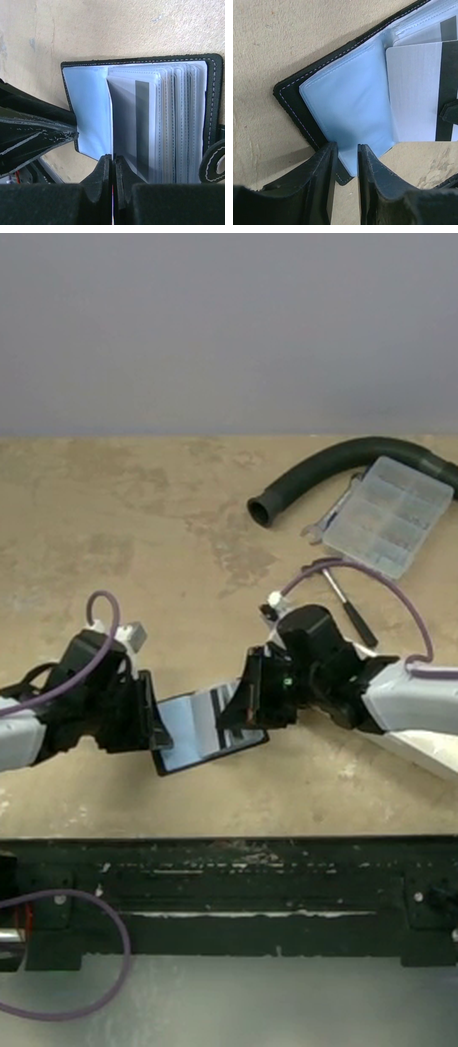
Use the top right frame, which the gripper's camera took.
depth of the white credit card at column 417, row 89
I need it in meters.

0.145 meters

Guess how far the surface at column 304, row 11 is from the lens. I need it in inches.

4.5 inches

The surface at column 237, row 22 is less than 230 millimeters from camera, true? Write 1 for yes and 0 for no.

1

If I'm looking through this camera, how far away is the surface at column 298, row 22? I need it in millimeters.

115 millimeters

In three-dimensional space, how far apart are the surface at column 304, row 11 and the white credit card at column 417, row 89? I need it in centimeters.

9.1 centimeters

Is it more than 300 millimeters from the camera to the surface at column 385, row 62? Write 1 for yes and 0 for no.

0

